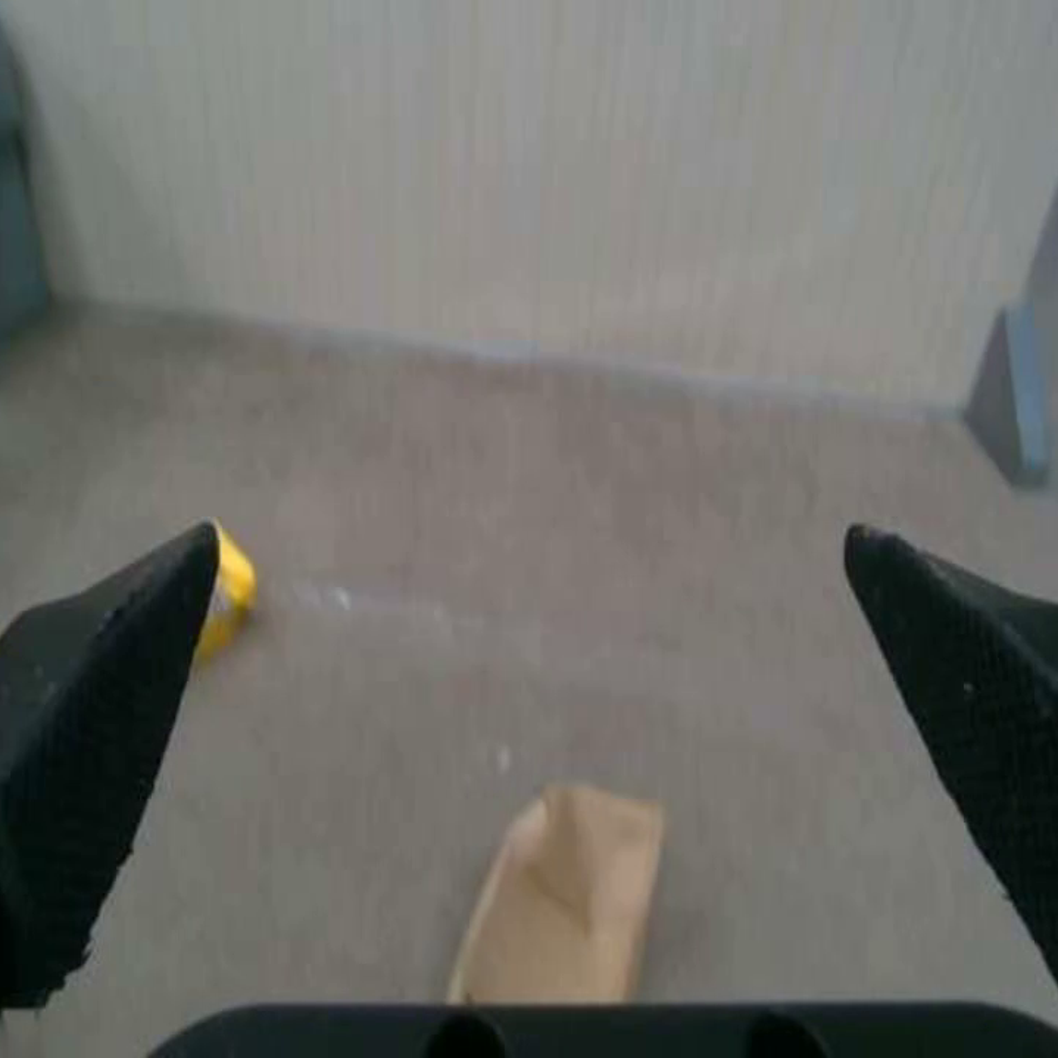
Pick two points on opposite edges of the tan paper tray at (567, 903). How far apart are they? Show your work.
Real size ≈ 9.1 cm
Opposite edges: (483, 886), (647, 921)
Size in the image = √((647 − 483)² + (921 − 886)²) = 168 px
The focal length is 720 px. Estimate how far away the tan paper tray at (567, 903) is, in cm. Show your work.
Distance = focal length × real size ÷ size in the image = 720 × 9.1 ÷ 168 = 39.0 cm
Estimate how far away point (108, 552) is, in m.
0.645
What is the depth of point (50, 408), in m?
0.804
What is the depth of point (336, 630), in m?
0.581
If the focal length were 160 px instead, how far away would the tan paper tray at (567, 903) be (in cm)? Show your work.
Distance = focal length × real size ÷ size in the image = 160 × 9.1 ÷ 168 = 8.7 cm
